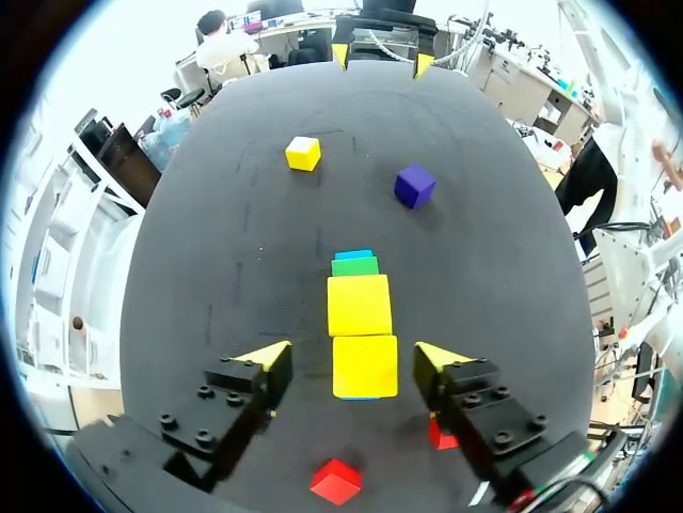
- Where along the depth axis is pixel (426, 168), counting from the camera?
A: 37 centimetres
B: 18 centimetres
C: 26 centimetres
- C
- what is distance of pixel (172, 325) to the camera
A: 7 centimetres
B: 11 centimetres
C: 19 centimetres
- C
- What distance separates pixel (305, 258) from the camera?
A: 22 centimetres
B: 50 centimetres
C: 33 centimetres
- A
